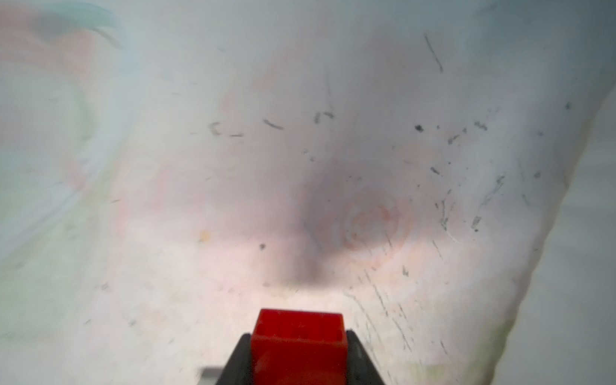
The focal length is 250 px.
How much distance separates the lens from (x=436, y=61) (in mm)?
118

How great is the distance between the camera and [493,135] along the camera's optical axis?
0.119 metres

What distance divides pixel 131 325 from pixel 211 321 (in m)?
0.052

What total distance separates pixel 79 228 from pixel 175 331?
0.081 m

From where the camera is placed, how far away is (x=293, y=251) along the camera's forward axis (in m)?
0.133

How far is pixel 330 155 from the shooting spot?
126 mm

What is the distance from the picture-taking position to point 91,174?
0.447 ft

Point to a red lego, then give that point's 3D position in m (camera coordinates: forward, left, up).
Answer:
[298,358], at (0.077, 0.003, -0.048)

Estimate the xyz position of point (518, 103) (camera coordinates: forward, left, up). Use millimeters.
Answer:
(117, -92, 37)

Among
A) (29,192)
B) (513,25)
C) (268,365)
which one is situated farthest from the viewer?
(29,192)

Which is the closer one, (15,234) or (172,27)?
(172,27)

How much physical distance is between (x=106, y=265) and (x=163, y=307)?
42 mm

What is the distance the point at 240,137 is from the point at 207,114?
0.021 meters

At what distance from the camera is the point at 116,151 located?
0.134 m

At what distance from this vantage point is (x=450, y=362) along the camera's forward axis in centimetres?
13.3

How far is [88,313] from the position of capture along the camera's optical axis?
0.147 meters

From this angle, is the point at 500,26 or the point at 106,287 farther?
the point at 106,287

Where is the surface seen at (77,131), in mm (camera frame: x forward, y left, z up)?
(134, 128, 32)
